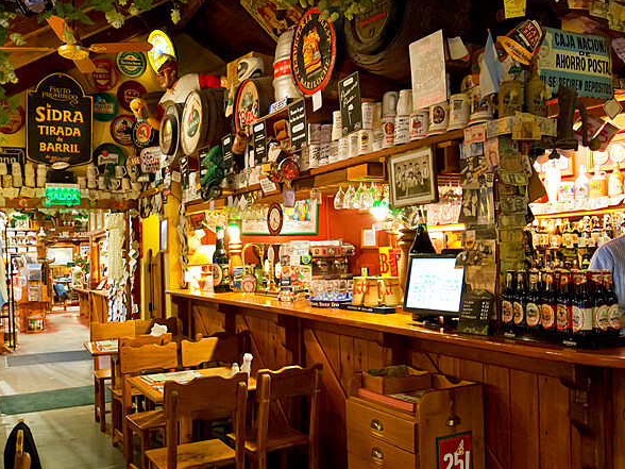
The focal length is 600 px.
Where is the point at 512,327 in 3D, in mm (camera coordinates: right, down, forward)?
(917, 430, 2896)

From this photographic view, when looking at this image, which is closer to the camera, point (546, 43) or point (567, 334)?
point (567, 334)

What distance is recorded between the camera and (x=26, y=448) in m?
2.12

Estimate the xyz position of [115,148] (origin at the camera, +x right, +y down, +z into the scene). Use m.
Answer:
(-2.63, -1.15, 7.81)

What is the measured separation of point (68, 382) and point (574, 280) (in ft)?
23.1

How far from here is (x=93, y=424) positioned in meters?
5.81

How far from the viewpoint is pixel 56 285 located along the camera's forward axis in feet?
67.4

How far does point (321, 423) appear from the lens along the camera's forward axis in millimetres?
4321

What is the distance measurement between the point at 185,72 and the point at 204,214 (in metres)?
2.68

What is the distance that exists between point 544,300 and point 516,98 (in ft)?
3.17

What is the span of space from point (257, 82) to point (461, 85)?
244cm

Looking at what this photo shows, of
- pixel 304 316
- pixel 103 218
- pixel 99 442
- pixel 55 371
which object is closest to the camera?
pixel 304 316

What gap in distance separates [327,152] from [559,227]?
102 inches

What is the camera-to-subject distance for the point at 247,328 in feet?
18.1

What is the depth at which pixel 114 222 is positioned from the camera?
9.22 metres

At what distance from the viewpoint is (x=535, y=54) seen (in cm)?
311

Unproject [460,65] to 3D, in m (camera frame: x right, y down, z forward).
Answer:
(0.80, -0.92, 3.42)

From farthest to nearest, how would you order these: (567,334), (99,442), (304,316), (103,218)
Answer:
1. (103,218)
2. (99,442)
3. (304,316)
4. (567,334)

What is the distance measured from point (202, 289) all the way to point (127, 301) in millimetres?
2261

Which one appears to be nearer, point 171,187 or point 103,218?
point 171,187

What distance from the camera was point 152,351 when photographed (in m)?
4.33

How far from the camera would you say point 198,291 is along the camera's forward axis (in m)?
6.51

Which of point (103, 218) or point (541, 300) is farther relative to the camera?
point (103, 218)
